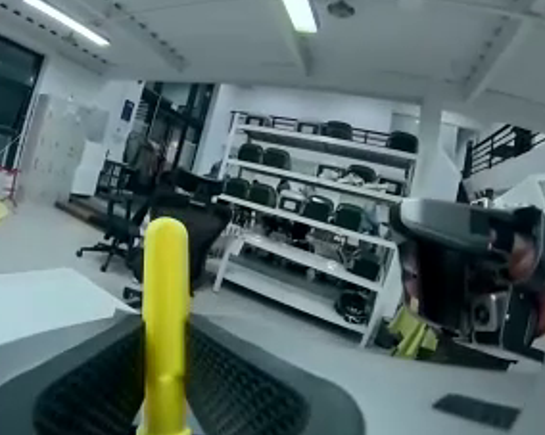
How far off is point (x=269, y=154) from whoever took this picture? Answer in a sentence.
Point (x=269, y=154) is at a depth of 11.2 feet.
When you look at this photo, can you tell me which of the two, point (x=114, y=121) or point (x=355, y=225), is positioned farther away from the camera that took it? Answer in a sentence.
Of point (x=114, y=121) and point (x=355, y=225), the one farther from the camera is point (x=114, y=121).
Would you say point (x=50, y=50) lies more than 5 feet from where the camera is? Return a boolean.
true
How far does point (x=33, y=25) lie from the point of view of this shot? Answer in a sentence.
The z-distance from the camera to point (x=33, y=25) is 9.5 feet.
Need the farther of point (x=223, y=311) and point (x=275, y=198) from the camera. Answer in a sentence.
Given point (x=223, y=311) and point (x=275, y=198), the farther one from the lens is point (x=275, y=198).
